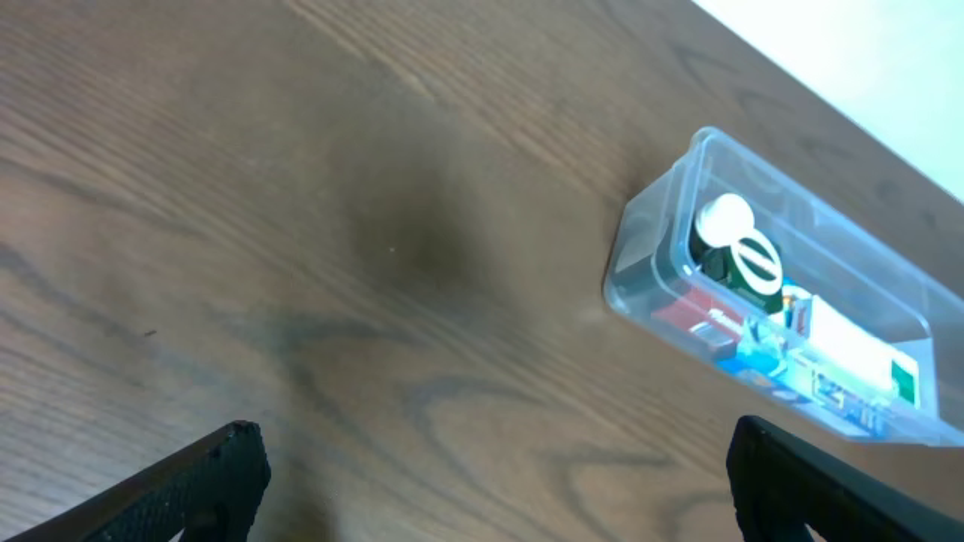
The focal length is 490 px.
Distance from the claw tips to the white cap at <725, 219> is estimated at 272 mm.
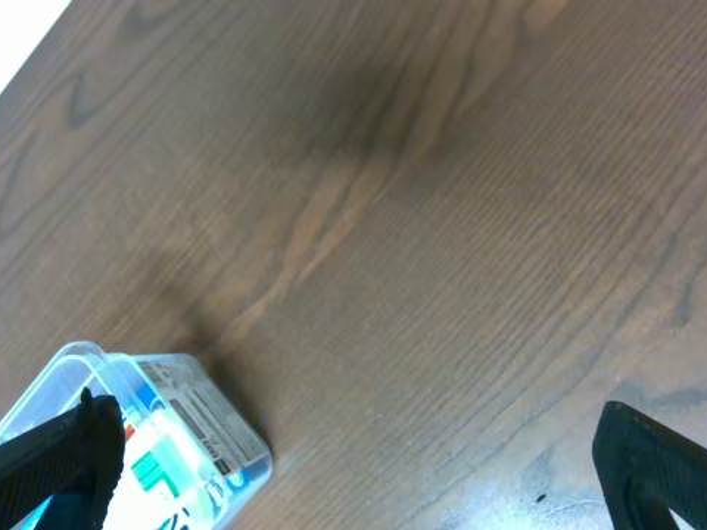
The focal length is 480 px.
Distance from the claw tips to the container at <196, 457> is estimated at 214 mm.
